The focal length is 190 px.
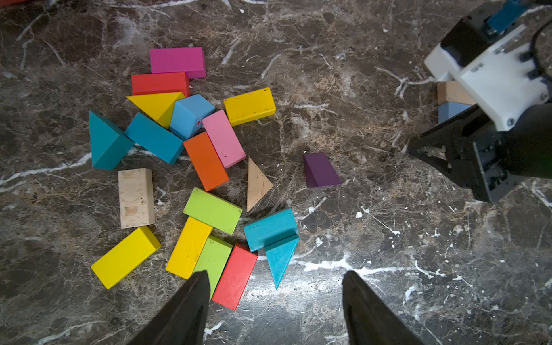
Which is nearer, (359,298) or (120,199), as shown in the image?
(359,298)

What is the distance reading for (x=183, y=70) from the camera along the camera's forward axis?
0.231m

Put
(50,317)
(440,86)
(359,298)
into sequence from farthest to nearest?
(440,86) > (50,317) > (359,298)

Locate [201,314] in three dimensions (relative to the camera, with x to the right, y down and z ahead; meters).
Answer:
(-0.032, 0.059, 0.086)

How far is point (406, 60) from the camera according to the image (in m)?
0.281

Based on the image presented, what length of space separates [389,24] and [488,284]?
1.217 feet

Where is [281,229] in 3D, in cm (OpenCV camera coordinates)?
(0.9, 6.3, 22.6)

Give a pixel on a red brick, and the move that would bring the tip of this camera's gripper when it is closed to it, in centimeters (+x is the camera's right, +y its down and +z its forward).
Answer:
(236, 276), offset (-4.2, 5.9, 12.1)

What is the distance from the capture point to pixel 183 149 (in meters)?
0.236

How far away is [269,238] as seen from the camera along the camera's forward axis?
224 millimetres

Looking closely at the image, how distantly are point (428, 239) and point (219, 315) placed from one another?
0.937 feet

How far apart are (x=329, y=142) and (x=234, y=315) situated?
0.760 feet

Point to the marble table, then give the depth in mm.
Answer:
[373, 45], 277 mm

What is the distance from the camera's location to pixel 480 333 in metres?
0.258

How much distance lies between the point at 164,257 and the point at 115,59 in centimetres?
23.4

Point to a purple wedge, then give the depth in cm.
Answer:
(321, 170), 22.8 cm

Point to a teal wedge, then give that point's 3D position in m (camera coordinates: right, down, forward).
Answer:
(281, 258), at (0.008, 0.087, 0.209)

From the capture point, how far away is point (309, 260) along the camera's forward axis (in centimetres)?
24.2

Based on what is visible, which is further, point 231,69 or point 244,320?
point 231,69

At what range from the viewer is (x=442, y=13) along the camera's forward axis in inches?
11.58

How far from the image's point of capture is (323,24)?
271 millimetres
